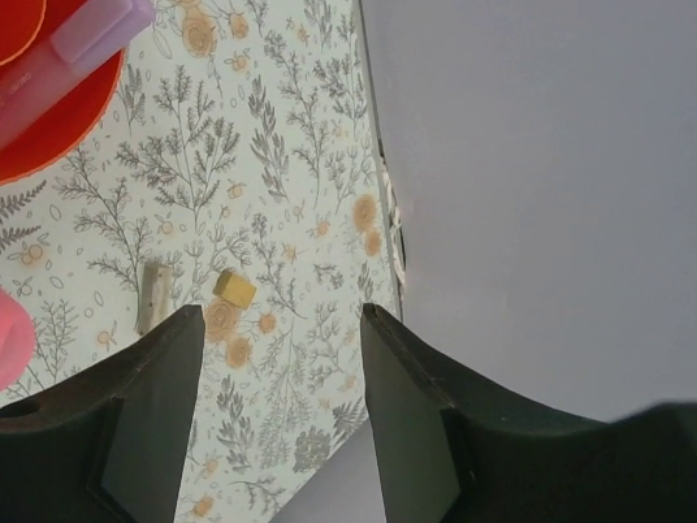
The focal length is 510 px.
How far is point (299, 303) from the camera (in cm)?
49.6
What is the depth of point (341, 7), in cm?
46.2
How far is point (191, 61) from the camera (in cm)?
36.6
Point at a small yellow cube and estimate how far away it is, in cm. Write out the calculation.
Location: (232, 286)
Edge pixels: (217, 280), (252, 298)
Apparent size = sqrt((252 - 217)^2 + (298 - 280)^2) = 39 px
Real size ≈ 3.4 cm
Distance from the camera = focal length * real size / apparent size = 510 * 3.4 / 39 = 44.5 cm
